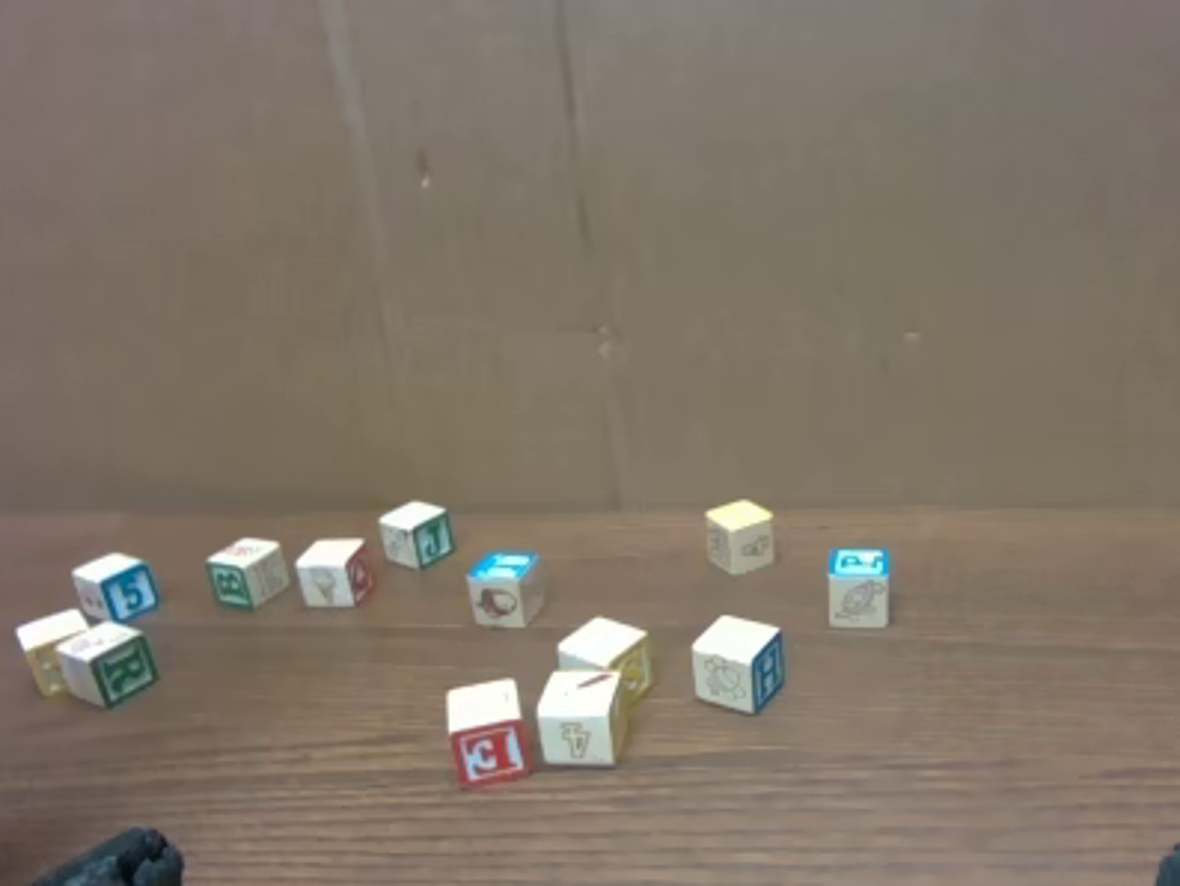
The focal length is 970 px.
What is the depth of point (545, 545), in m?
0.609
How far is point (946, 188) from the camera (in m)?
0.525
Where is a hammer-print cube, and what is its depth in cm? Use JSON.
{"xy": [114, 581], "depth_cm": 53.9}
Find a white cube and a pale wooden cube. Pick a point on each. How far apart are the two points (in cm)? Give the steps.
White cube: pixel (741, 643), depth ≈ 43.3 cm
Pale wooden cube: pixel (584, 718), depth ≈ 39.5 cm
Offset in the image plane ≈ 7.1 cm
Depth offset = 43.3 - 39.5 = 3.8 cm
Distance = sqrt(offset in the image plane^2 + depth offset^2) = sqrt(7.1^2 + 3.8^2) = 8.1 cm
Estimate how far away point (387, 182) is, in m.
0.577
